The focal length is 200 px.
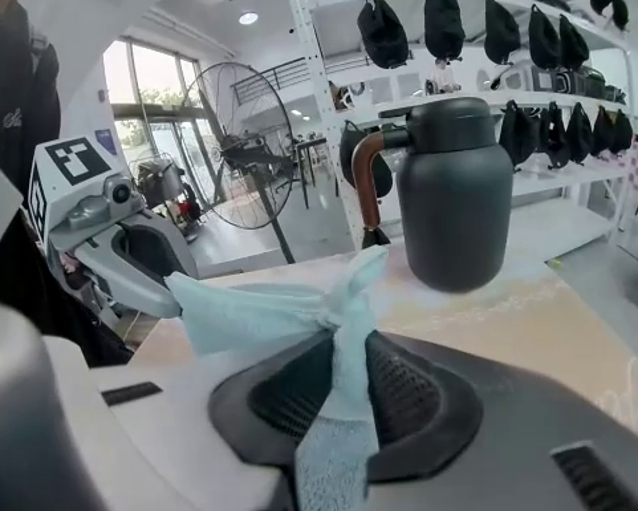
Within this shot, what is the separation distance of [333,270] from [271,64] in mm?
5902

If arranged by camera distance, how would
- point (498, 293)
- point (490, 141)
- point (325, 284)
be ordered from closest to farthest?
point (490, 141) → point (498, 293) → point (325, 284)

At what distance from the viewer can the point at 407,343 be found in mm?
87

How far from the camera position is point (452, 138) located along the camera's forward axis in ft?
0.445

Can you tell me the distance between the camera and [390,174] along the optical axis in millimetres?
591

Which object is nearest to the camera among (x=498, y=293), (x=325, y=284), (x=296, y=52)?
(x=498, y=293)

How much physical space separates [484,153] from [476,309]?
17.3 cm

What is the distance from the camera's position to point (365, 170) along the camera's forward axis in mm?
210

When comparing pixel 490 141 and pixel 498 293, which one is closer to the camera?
pixel 490 141

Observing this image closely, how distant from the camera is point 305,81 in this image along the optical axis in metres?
3.990

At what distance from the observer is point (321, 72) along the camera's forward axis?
480 millimetres

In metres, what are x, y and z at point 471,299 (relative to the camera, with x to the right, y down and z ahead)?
(0.183, 0.059, 0.200)

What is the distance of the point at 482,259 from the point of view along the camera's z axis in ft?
0.576

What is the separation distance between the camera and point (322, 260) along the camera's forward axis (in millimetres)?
387

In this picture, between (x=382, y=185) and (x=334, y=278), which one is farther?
(x=382, y=185)

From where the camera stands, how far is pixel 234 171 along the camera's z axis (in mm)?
933

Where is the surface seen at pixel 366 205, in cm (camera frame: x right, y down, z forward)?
(5.8, -6.2, 23.3)

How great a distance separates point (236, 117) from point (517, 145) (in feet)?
3.747

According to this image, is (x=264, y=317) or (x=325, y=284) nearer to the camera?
(x=264, y=317)

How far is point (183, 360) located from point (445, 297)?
374mm

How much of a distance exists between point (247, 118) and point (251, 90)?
12.5 cm

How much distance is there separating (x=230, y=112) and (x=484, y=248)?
1.017 m

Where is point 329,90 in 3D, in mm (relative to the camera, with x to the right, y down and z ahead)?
(17, -520, 510)
